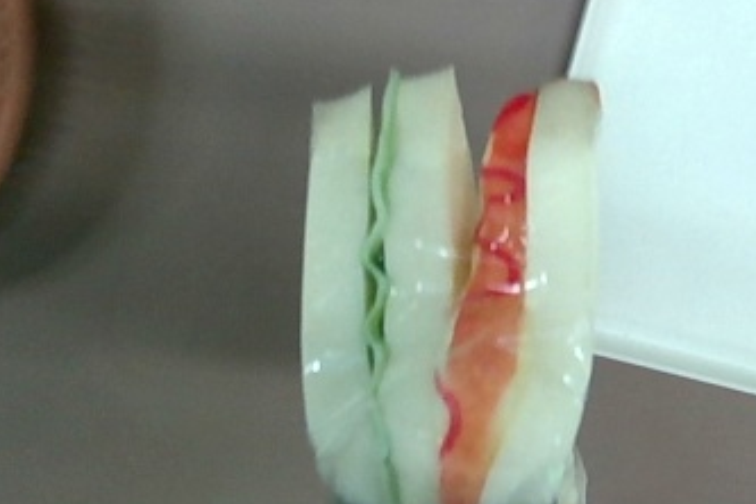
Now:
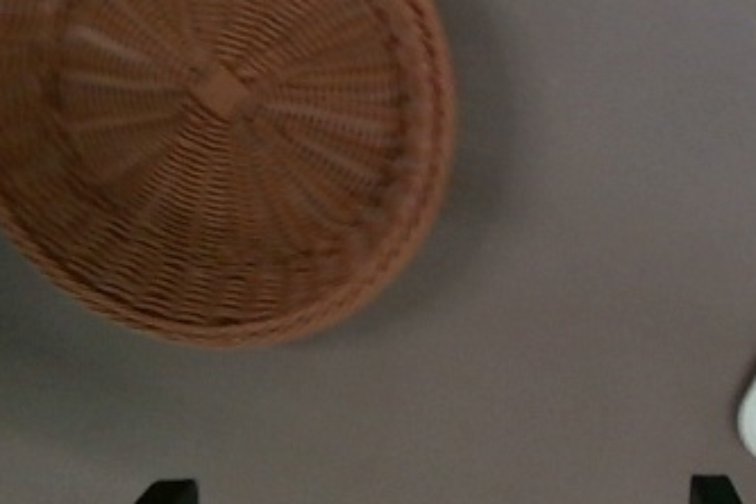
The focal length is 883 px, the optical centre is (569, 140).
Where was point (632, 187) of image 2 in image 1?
[310, 20]
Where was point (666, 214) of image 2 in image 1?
[362, 48]
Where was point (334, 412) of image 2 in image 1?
[26, 377]
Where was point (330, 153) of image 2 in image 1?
out of view
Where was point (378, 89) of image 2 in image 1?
out of view
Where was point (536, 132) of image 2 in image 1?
out of view
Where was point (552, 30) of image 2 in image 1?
out of view
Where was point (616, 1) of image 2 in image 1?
out of view
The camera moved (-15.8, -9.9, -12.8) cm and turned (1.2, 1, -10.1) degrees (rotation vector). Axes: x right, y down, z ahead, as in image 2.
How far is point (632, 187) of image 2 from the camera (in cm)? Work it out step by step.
In image 1: (310, 20)
Lens distortion: small
Corrected for the turn = (310, 20) rotated by (-1.2, -1, 10.1) degrees = (318, -7)
Disparity in x = 318 − 632 = -314 px
Pixels from centre = 318 − 569 = -251 px
Depth = (focal length × move right − pixels from centre × move ahead) / disparity = (883 × (-15.8) − (-251) × (-12.8)) / (-314) = (-13951.4 − 3212.8) / (-314) = -17164.2 / (-314) = 54.7 cm
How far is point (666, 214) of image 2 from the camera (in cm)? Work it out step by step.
In image 1: (362, 48)
Lens distortion: small
Corrected for the turn = (362, 48) rotated by (-1.2, -1, 10.1) degrees = (364, 30)
Disparity in x = 364 − 666 = -302 px
Pixels from centre = 364 − 569 = -205 px
Depth = (focal length × move right − pixels from centre × move ahead) / disparity = (883 × (-15.8) − (-205) × (-12.8)) / (-302) = (-13951.4 − 2624) / (-302) = -16575.4 / (-302) = 54.9 cm
